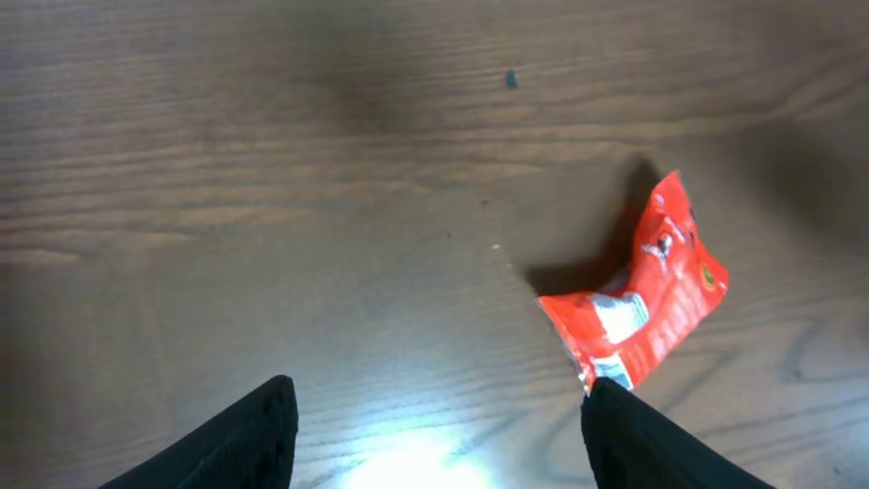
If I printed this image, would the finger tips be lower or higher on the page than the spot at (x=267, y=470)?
Higher
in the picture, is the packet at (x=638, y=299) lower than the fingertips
No
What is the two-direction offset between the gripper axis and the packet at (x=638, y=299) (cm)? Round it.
14 cm to the right and 10 cm down
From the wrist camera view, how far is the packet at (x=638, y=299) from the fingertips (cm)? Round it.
Roughly 25 cm
